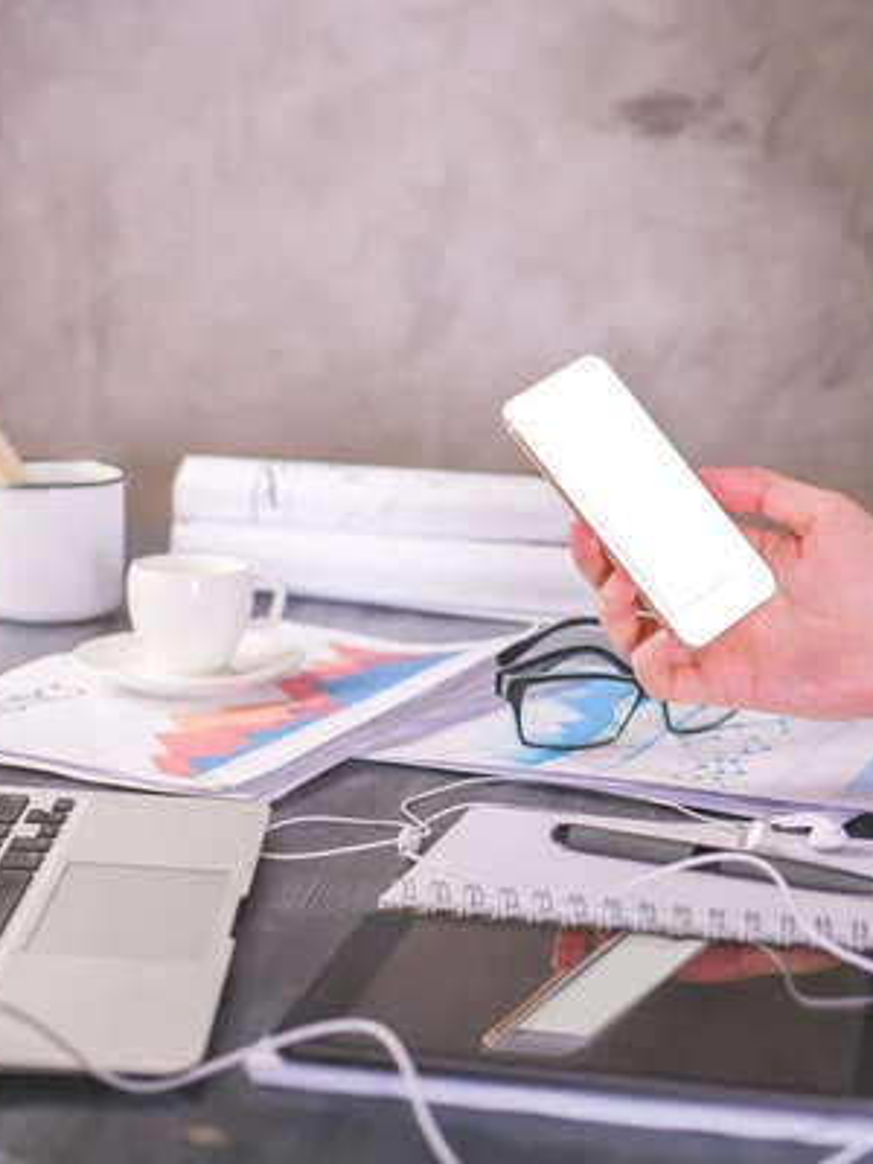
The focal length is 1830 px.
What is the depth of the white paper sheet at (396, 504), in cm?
132.2
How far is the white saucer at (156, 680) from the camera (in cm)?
104.8
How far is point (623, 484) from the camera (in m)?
0.886
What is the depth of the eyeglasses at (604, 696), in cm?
105.1
